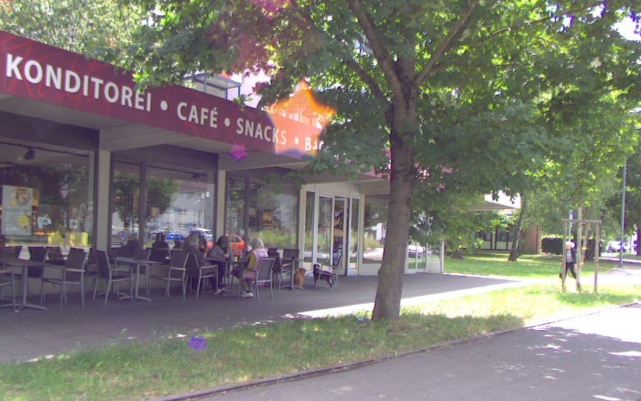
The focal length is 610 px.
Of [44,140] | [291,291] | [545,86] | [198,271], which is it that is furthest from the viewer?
[291,291]

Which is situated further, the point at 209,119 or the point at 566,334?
the point at 209,119

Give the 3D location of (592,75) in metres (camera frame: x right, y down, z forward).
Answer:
(3.14, -1.39, 7.97)

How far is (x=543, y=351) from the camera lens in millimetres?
7832

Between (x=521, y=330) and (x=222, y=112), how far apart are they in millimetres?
5834

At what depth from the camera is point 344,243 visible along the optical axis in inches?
789

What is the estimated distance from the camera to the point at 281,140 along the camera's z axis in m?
12.2

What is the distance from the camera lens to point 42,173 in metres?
17.3

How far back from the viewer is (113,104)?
28.5 feet

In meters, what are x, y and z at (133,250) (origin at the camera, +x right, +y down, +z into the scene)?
(-3.87, 0.99, 12.17)

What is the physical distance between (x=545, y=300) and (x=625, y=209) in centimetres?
3430

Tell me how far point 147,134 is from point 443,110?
204 inches

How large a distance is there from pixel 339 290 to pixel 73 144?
7.42m

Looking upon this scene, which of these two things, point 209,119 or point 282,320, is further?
point 209,119

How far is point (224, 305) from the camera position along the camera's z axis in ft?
36.4

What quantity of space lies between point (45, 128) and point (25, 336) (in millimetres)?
4790

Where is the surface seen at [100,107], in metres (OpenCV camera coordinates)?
(-3.15, -1.30, 8.46)

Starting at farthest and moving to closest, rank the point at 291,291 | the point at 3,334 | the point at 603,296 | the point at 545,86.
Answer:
the point at 603,296 → the point at 291,291 → the point at 545,86 → the point at 3,334

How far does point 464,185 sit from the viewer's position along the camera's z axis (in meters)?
9.13

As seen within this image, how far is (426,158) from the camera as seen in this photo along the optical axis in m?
9.24

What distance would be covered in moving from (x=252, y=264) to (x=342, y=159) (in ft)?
19.8

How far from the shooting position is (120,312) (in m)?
9.39

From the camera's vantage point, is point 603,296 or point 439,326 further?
point 603,296
